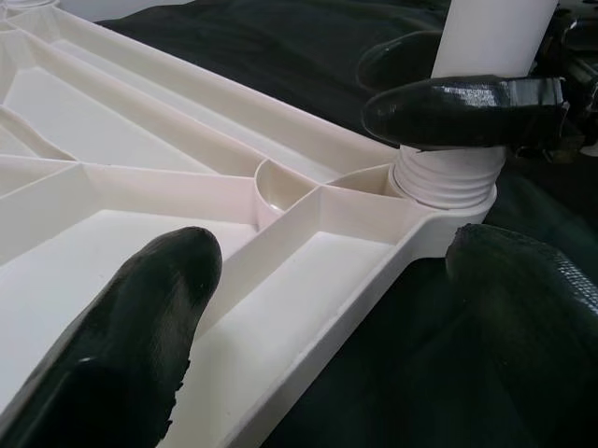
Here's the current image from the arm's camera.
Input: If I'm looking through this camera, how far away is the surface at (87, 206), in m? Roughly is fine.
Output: 0.20 m
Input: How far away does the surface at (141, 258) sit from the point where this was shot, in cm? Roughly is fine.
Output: 8 cm
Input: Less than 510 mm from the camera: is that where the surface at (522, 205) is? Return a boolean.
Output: true
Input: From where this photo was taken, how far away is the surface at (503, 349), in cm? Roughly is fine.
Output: 8 cm
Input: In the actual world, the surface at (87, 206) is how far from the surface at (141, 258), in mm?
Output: 145 mm
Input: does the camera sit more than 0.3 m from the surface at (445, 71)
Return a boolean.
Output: false
